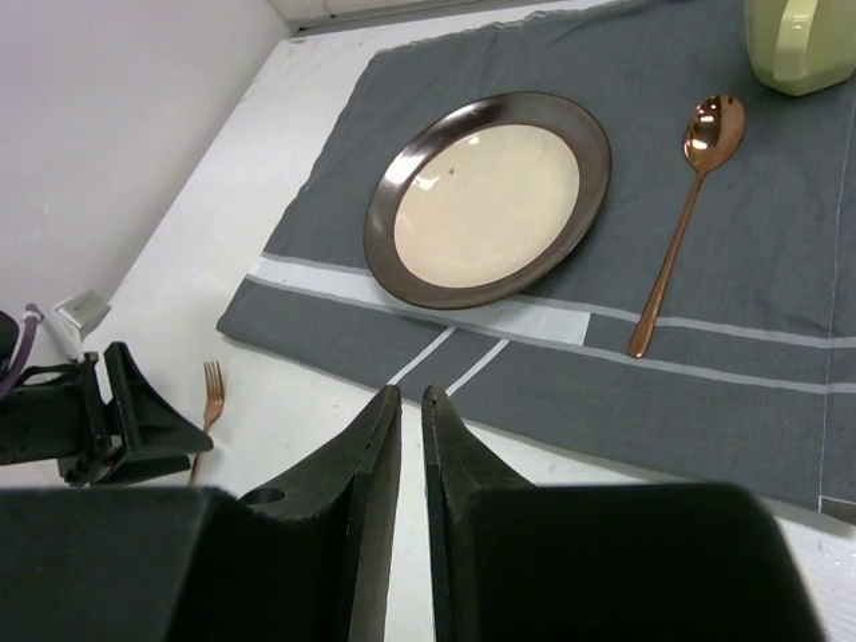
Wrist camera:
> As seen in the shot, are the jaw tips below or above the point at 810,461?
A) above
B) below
A) above
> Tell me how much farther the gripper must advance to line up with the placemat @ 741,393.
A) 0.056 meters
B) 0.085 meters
B) 0.085 meters
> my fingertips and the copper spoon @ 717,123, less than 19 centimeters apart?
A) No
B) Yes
A) No
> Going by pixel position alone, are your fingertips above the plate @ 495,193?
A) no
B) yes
A) no
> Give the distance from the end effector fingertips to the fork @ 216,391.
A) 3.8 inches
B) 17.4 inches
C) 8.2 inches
B) 17.4 inches
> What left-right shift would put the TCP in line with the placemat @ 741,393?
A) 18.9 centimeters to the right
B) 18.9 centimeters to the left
A) 18.9 centimeters to the right
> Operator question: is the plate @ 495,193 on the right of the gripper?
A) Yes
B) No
A) Yes
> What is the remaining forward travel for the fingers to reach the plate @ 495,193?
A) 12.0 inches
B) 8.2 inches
A) 12.0 inches
